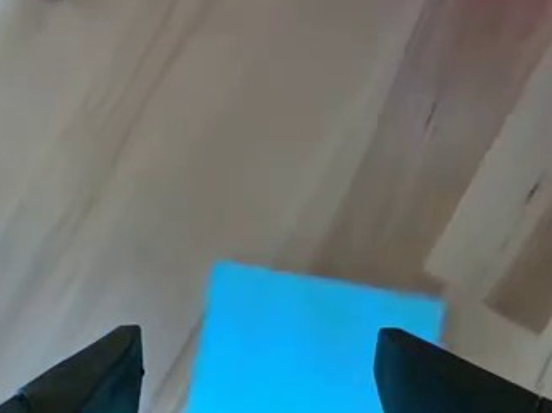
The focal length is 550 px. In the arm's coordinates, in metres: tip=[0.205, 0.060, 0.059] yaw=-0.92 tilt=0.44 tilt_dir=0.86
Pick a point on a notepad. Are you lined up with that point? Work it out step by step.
Notepad: pixel (309, 392)
Spot straight below the gripper: (273, 337)
Offset right in the image ≈ 0.011 m
Offset up in the image ≈ -0.016 m
Image right, in the arm's axes = (cos(yaw), sin(yaw)) = (cos(-0.92), sin(-0.92)) = (0.606, -0.796)
Image up, in the arm's axes = (-sin(yaw), cos(yaw)) = (0.796, 0.606)
Move = offset right × image right + offset up × image up = 0.011 × (0.606, -0.796) + (-0.016) × (0.796, 0.606) = (-0.006, -0.018) m
Target = tip + move = (0.205, 0.060) + (-0.006, -0.018) = (0.199, 0.042) m
Length of the move = √((-0.006)² + (-0.018)²) = 0.019 m
Lined up (within 0.02 m)? 0.019 < 0.02, so yes
